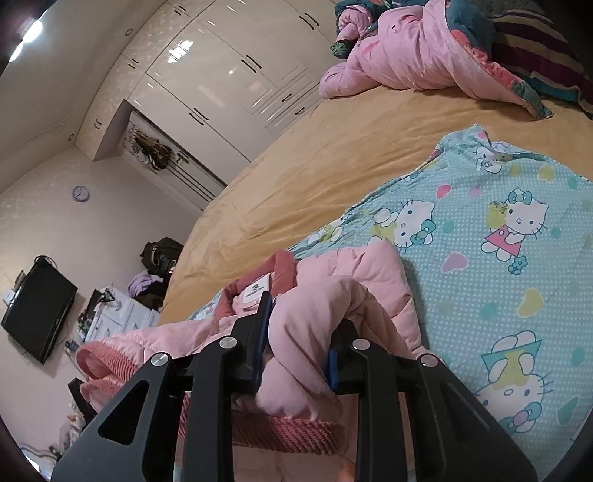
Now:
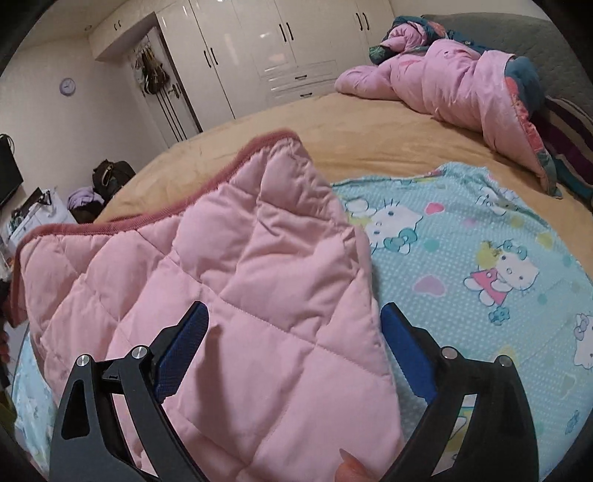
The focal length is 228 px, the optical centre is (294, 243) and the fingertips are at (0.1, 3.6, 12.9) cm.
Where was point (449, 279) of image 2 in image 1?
[468, 251]
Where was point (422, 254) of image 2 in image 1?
[443, 237]
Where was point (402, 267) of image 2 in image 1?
[430, 255]
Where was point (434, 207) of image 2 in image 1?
[442, 189]
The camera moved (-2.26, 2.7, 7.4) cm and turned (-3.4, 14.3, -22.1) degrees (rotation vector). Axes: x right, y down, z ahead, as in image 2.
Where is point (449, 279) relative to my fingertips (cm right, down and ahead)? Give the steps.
Same point in image 1: (468, 251)
Lens distortion: too large to triangulate
Depth ≈ 19.9 cm
Right of the camera ≈ 16.4 cm
Down from the camera ≈ 3.8 cm
From the fingertips = (right, down, depth) - fingertips = (16.4, 3.8, 19.9) - (0.1, 3.6, 12.9) = (16.3, 0.2, 7.0) cm
Would closing now pinch that exact spot? no
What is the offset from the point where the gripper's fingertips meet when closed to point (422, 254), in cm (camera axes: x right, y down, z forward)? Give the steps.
Same point in image 1: (443, 237)
Lens distortion: too large to triangulate
Depth ≈ 23.2 cm
Right of the camera ≈ 14.7 cm
Down from the camera ≈ 1.2 cm
From the fingertips = (right, down, depth) - fingertips = (14.7, 1.2, 23.2) - (0.1, 3.6, 12.9) = (14.6, -2.4, 10.3) cm
Would closing now pinch that exact spot? no
